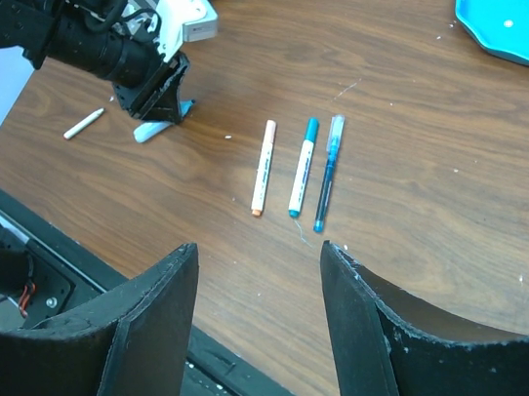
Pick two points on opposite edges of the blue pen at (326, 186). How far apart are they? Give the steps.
Real size: about 14.2 cm
Opposite edges: (319, 232), (338, 115)
Apparent size = sqrt((338 - 319)^2 + (232 - 115)^2) = 119 px
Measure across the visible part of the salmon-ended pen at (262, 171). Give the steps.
Real size: about 12.3 cm
Opposite edges: (255, 216), (271, 120)
Apparent size = sqrt((271 - 255)^2 + (216 - 120)^2) = 97 px
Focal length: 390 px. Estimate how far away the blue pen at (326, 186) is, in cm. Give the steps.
Distance = focal length * real size / apparent size = 390 * 14.2 / 119 = 46.5 cm
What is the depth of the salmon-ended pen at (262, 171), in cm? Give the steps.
Distance = focal length * real size / apparent size = 390 * 12.3 / 97 = 49.5 cm
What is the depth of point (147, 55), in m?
0.426
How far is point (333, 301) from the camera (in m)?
0.121
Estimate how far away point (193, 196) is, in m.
0.503
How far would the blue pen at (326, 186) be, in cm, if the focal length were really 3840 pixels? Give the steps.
Distance = focal length * real size / apparent size = 3840 * 14.2 / 119 = 458.2 cm
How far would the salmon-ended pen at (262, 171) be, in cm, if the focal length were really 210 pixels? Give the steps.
Distance = focal length * real size / apparent size = 210 * 12.3 / 97 = 26.6 cm
